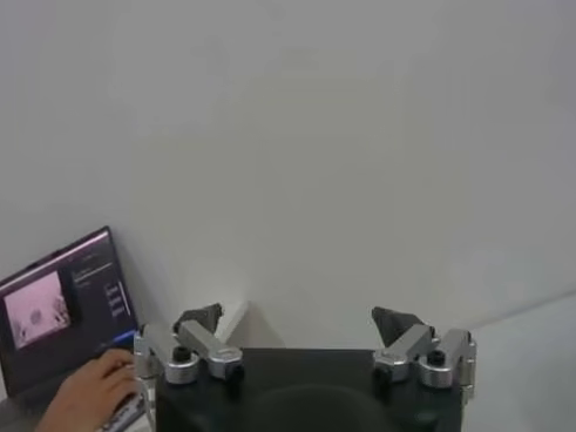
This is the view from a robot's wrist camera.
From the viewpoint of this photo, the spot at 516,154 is 608 mm away.
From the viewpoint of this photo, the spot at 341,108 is 644 mm away.
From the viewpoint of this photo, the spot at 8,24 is 721 mm away.
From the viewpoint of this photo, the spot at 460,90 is 605 mm away.
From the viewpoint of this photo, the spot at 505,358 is 563 mm away.
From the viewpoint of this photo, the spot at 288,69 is 648 mm away.
